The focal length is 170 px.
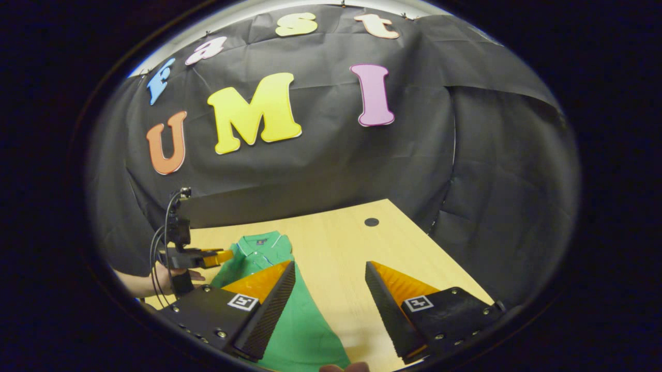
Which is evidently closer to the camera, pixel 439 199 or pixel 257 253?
pixel 257 253

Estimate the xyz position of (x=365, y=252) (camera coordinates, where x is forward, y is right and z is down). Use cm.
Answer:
(42.7, 9.4, 19.8)

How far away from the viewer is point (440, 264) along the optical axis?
1.056ft

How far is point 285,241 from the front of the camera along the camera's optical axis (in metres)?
0.502

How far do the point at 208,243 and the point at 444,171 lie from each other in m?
1.104

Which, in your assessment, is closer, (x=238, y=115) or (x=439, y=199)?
(x=238, y=115)

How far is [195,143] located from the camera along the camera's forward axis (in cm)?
46.8

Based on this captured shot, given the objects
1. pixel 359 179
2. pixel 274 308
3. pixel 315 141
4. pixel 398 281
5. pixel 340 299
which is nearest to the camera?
pixel 274 308

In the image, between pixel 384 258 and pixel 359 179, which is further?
pixel 359 179

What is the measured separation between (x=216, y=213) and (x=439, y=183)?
1056mm

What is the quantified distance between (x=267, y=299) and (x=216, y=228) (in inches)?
28.14

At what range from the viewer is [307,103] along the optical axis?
503 millimetres

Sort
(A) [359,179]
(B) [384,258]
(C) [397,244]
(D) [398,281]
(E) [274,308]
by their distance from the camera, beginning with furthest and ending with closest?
(A) [359,179], (C) [397,244], (B) [384,258], (D) [398,281], (E) [274,308]

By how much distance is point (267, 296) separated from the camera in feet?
0.259

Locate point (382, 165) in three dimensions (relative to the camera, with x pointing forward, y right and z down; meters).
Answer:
(0.643, 0.206, -0.117)

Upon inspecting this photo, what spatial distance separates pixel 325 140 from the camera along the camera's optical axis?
0.560 metres

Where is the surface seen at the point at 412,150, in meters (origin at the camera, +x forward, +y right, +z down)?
(0.624, 0.343, -0.195)

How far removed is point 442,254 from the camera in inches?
13.85

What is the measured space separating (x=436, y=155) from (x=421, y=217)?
1.272 ft

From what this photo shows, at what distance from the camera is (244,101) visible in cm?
45.8

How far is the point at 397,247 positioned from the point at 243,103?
750 millimetres

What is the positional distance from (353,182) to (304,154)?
0.232 meters

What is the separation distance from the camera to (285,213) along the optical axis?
0.659 meters
